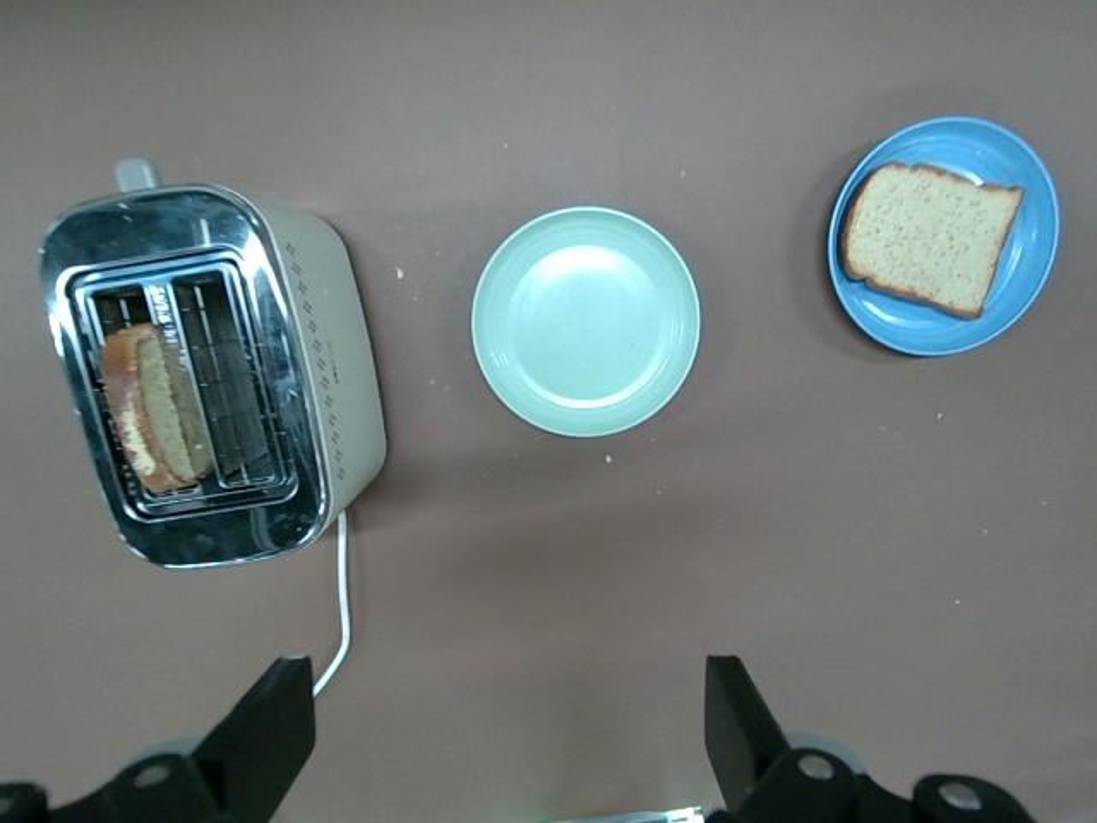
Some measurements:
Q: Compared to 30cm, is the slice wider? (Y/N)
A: N
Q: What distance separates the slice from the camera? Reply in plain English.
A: It's roughly 56.4cm from the lens.
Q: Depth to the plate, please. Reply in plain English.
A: The plate sits about 58.9cm away.
